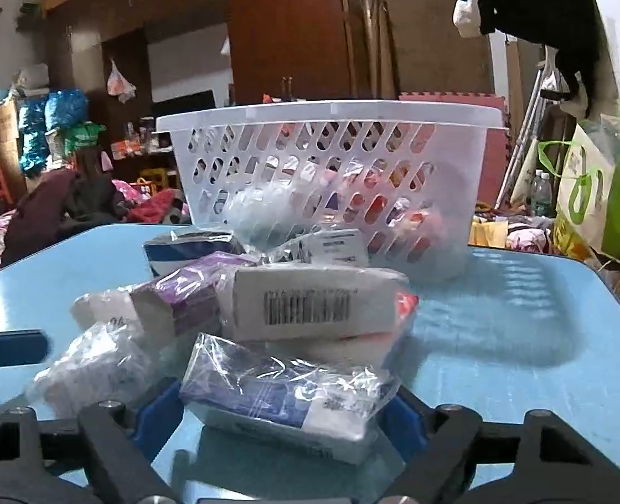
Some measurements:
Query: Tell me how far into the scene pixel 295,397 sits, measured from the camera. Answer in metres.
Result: 0.12 m
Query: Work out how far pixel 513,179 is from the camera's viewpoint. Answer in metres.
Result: 1.70 m
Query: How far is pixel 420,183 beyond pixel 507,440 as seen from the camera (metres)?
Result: 0.19 m
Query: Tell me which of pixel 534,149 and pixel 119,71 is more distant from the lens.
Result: Pixel 119,71
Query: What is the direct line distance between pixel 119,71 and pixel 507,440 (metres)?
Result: 3.56 m
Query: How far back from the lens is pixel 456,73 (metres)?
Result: 2.52 m
